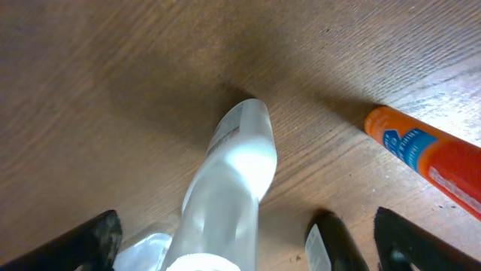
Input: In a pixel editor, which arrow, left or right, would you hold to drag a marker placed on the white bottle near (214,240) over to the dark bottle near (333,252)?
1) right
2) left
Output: 1
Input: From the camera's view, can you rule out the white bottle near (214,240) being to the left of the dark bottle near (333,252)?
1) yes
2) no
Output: 2
